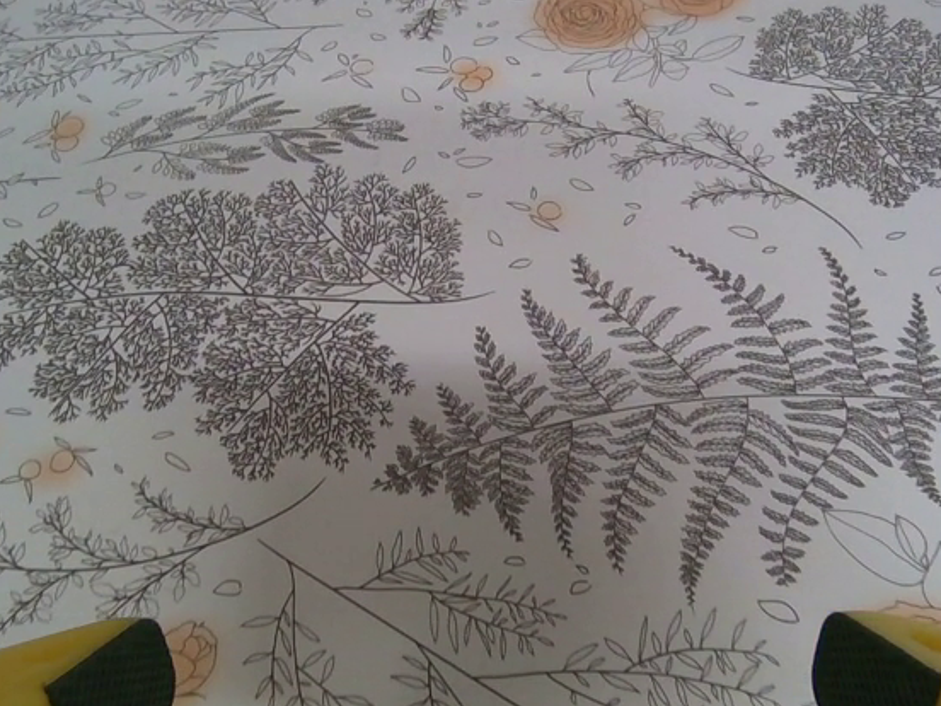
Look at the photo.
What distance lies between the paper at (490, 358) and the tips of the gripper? Right now, the paper is 10.5 cm from the gripper tips.
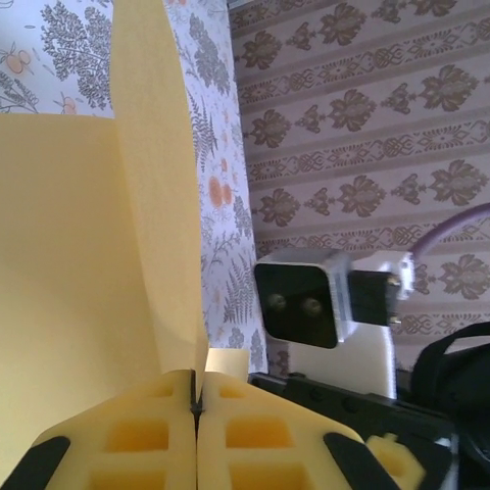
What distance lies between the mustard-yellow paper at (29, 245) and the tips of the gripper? Right now, the mustard-yellow paper at (29, 245) is 11.9 cm from the gripper tips.
